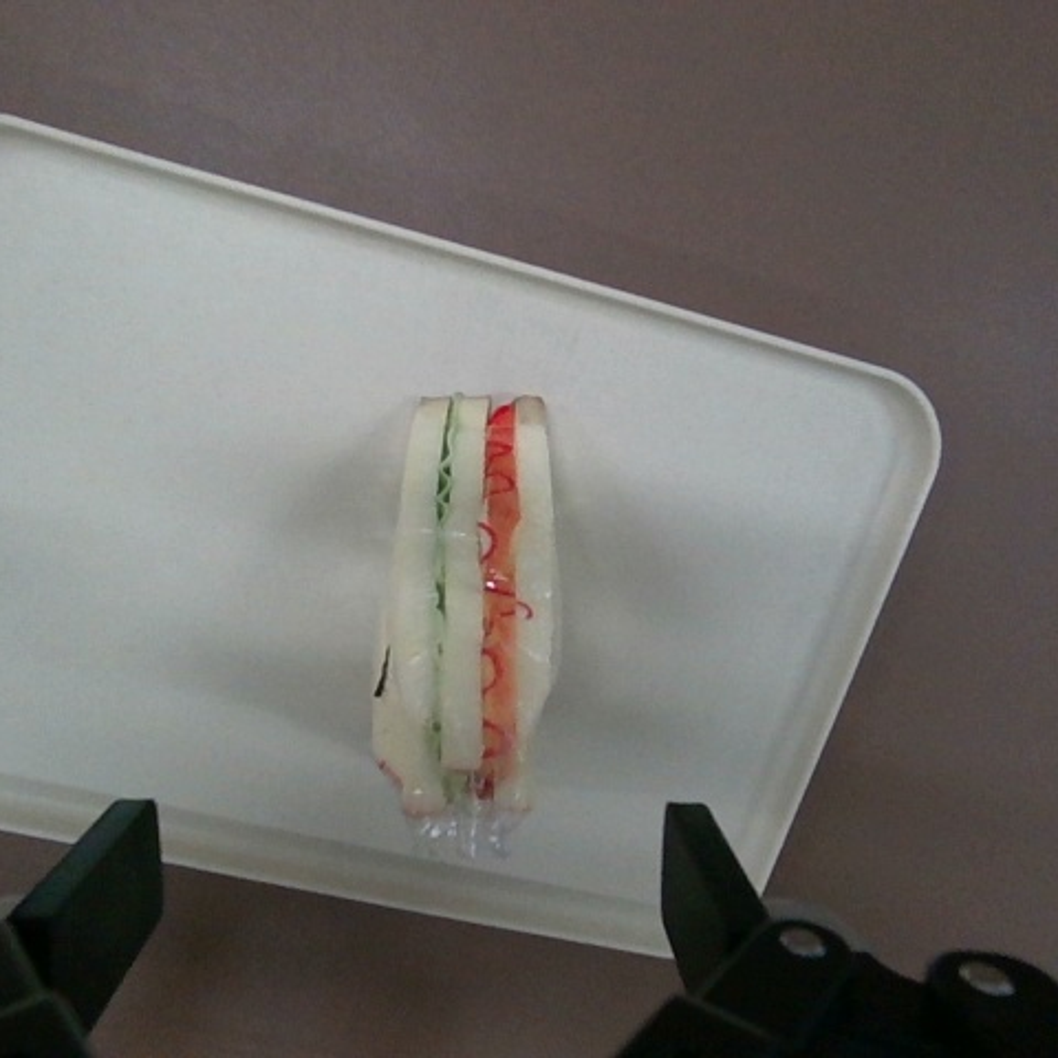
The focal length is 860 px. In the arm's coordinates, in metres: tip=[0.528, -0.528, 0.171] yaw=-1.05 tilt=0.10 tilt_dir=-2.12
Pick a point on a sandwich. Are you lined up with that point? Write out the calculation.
Sandwich: at (470, 640)
Going straight down, the gripper lands at: (424, 634)
Offset right in the image ≈ 0.013 m
Offset up in the image ≈ -0.001 m
Image right, in the arm's axes = (cos(yaw), sin(yaw)) = (cos(-1.05), sin(-1.05)) = (0.498, -0.867)
Image up, in the arm's axes = (-sin(yaw), cos(yaw)) = (0.867, 0.498)
Move = offset right * image right + offset up * image up = 0.013 * (0.498, -0.867) + (-0.001) * (0.867, 0.498) = (0.006, -0.012) m
Target = tip + move = (0.528, -0.528) + (0.006, -0.012) = (0.534, -0.540) m
Length of the move = sqrt(0.006^2 + (-0.012)^2) = 0.013 m
Lined up (within 0.02 m)? 0.013 < 0.02, so yes
